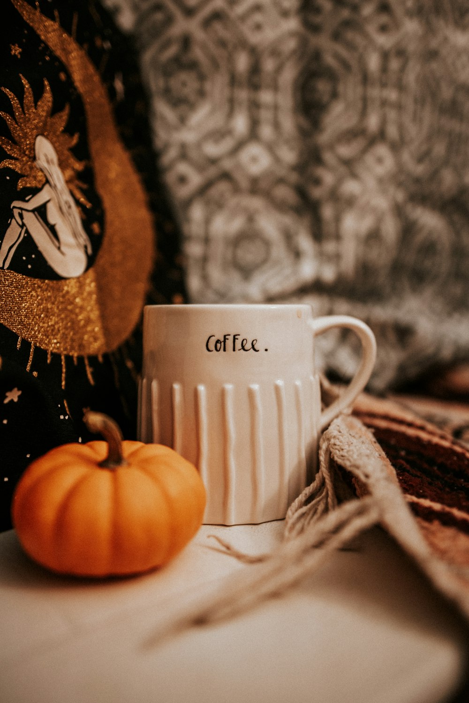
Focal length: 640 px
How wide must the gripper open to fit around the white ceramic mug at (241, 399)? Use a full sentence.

For the white ceramic mug at (241, 399), the width is 0.114 metres.

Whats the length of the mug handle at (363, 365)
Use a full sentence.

The longest measurement of the mug handle at (363, 365) is around 0.066 metres.

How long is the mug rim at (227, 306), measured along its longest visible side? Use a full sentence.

In the real world, the longest dimension of the mug rim at (227, 306) is about 0.085 metres.

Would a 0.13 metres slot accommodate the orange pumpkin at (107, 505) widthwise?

yes

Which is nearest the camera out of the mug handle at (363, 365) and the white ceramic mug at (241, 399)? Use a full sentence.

Between the mug handle at (363, 365) and the white ceramic mug at (241, 399), the one closer to the camera is the white ceramic mug.

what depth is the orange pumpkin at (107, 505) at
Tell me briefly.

The orange pumpkin at (107, 505) sits 0.265 metres from the camera.

